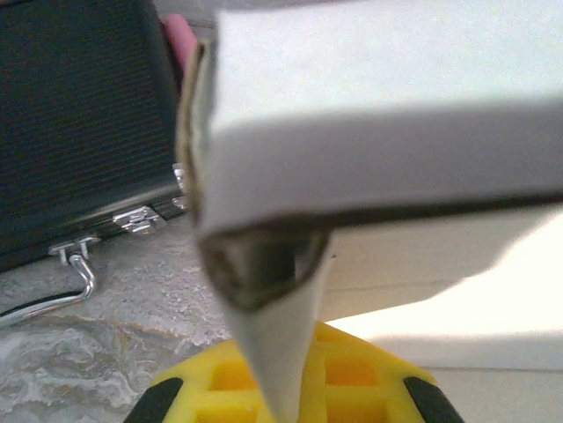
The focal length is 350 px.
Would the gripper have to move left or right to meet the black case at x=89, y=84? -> The answer is left.
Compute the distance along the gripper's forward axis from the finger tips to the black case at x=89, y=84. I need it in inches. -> Something like 7.4 in.
